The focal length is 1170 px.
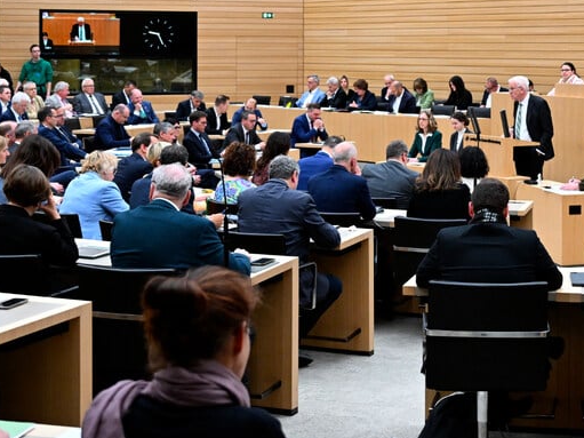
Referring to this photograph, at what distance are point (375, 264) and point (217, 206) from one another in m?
1.28

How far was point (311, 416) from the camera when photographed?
6.25 metres

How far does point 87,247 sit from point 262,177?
1.88 m

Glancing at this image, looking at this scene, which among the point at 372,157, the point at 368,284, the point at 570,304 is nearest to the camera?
the point at 570,304

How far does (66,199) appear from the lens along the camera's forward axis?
25.6ft

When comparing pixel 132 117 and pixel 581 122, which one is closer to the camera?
pixel 581 122

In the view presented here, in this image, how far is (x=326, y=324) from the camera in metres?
7.79

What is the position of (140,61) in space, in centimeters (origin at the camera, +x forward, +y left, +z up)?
(2099, 273, 283)

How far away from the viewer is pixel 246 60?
71.0ft

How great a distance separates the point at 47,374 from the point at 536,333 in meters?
2.13

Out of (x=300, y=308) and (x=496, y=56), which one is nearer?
(x=300, y=308)

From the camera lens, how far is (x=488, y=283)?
212 inches

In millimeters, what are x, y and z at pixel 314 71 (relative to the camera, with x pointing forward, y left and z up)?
(21761, -415, 2714)

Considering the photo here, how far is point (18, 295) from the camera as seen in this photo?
5035 mm

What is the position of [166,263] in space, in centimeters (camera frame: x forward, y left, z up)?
(557, 60, -21)

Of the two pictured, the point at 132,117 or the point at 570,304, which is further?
the point at 132,117

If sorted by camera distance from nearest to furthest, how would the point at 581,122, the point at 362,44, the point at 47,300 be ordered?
the point at 47,300 → the point at 581,122 → the point at 362,44

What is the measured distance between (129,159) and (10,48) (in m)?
11.0

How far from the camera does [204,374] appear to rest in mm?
2394

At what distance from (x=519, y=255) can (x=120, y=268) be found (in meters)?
1.86

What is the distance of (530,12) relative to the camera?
1848 centimetres

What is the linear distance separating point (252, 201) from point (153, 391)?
4.67 m

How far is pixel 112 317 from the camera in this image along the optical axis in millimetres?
5448
